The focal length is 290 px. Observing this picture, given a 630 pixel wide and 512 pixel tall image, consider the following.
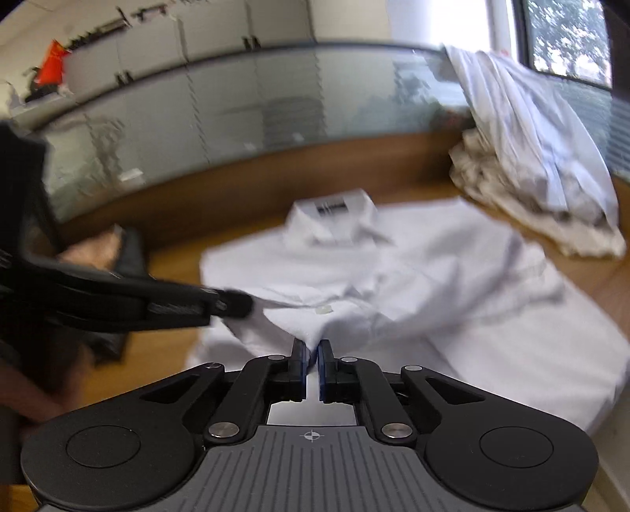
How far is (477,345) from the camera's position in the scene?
0.844 ft

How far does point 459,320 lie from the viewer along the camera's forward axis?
0.949ft

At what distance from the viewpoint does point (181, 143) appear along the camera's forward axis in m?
0.476

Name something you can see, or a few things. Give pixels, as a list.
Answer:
- shirt (453,275)

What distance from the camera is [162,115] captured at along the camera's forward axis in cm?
43.8

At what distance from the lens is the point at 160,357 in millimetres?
294

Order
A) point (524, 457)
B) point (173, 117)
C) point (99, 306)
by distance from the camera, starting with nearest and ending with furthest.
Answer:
point (524, 457), point (99, 306), point (173, 117)

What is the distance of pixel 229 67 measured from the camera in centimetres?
42.9

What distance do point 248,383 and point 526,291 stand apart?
1.206 ft

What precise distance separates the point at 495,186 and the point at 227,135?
564mm

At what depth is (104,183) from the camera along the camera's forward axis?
45.6 centimetres

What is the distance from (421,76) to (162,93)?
1.784ft

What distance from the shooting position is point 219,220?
0.559 metres

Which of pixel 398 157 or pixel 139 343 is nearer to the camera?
pixel 139 343

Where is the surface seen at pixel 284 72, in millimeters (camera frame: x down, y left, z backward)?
(-379, 57, -462)

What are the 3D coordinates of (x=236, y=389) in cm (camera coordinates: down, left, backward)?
(3.1, 2.1, -7.2)

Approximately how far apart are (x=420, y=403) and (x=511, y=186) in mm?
631
